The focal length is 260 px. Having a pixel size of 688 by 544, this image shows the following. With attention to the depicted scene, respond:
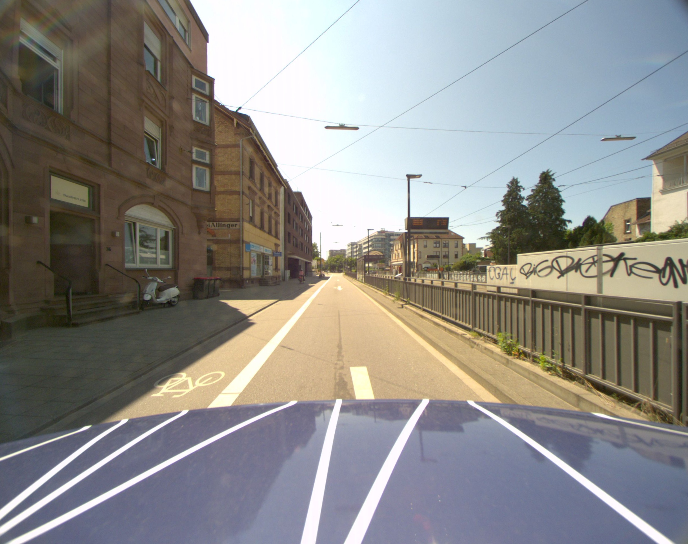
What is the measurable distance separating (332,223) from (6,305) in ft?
119

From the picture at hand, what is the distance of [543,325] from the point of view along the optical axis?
10.2ft

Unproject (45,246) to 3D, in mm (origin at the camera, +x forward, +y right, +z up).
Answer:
(6163, -7361, 623)

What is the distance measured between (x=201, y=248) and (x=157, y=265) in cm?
301

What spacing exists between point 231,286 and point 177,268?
27.5ft

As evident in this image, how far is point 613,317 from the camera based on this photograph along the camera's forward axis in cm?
232

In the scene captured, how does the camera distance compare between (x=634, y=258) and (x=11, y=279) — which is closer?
(x=11, y=279)

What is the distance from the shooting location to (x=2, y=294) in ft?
17.3

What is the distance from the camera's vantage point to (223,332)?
687cm

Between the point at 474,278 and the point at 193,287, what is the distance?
24.4 m

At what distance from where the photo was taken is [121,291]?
27.5ft

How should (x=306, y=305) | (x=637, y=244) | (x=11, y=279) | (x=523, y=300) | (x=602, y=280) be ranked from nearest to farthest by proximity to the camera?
(x=602, y=280) → (x=523, y=300) → (x=11, y=279) → (x=306, y=305) → (x=637, y=244)

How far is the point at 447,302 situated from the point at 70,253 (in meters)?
10.7

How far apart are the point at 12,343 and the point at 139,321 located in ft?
8.30

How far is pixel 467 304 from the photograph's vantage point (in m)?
4.95

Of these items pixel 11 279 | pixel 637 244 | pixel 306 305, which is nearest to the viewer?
pixel 11 279

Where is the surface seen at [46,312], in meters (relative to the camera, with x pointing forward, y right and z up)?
(6.11, -7.26, -0.99)

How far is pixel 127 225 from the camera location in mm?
9113

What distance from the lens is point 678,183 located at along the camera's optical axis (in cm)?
1980

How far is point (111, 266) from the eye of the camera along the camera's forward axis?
802 centimetres

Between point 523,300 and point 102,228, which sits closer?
point 523,300

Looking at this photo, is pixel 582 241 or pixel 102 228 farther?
pixel 582 241

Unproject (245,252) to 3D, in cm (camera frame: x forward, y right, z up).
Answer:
(2006, -781, 154)
